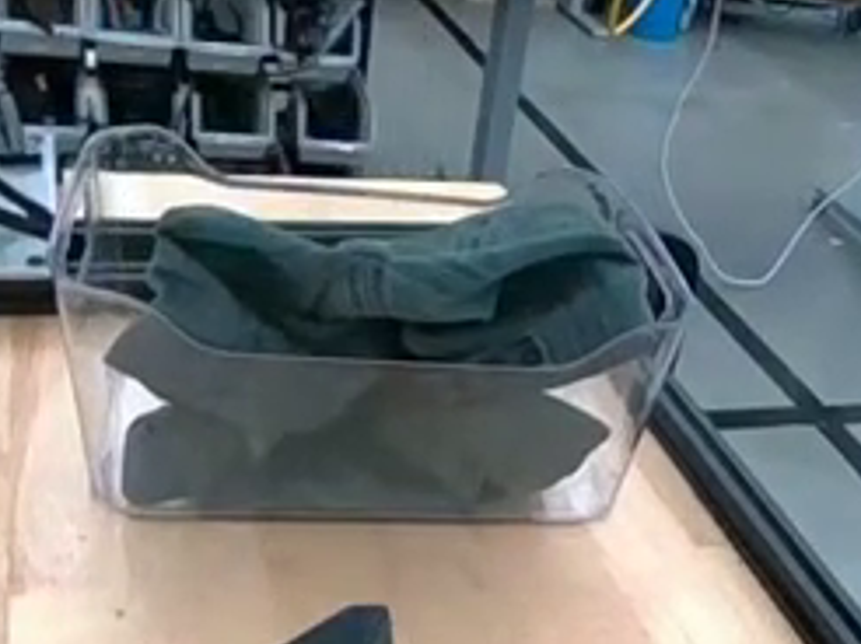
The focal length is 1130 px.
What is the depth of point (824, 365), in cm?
253.0
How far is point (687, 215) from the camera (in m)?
3.12
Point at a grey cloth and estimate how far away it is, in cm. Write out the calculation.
Location: (292, 348)
Opposite edges: (110, 362), (631, 357)
Size in the image = √((631 − 110)² + (362 − 357)²) = 521 px
True size ≈ 19.8 cm
Distance = focal length × true size / size in the image = 1130 × 19.8 / 521 = 42.9 cm
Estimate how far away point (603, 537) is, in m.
0.51
